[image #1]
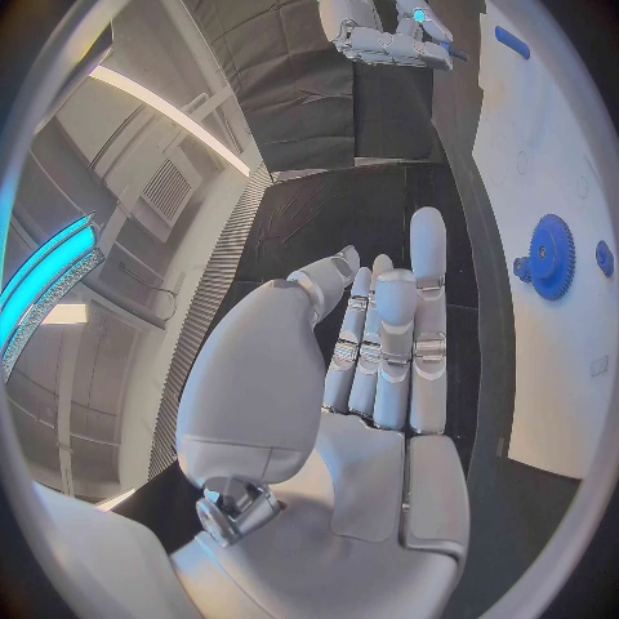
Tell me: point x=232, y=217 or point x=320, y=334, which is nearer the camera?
Going with point x=320, y=334.

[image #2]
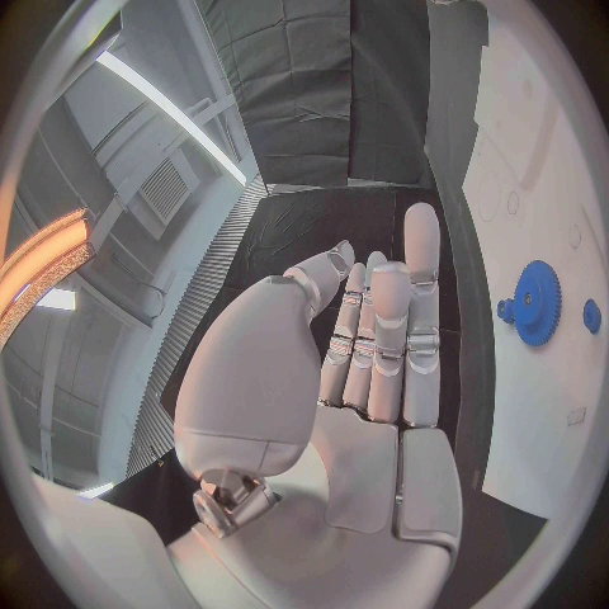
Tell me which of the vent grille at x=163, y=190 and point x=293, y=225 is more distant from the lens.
That would be the vent grille at x=163, y=190.

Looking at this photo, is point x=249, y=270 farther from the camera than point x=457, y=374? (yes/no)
Yes

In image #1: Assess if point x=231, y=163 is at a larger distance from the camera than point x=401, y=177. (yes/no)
Yes

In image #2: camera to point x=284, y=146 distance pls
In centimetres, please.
Approximately 96.9 cm.

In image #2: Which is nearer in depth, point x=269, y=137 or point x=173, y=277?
Point x=269, y=137, by the look of it.

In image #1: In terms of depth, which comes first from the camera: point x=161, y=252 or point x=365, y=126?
It looks like point x=365, y=126 is nearer.

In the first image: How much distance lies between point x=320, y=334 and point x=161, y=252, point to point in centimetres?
Approximately 200.0 cm.

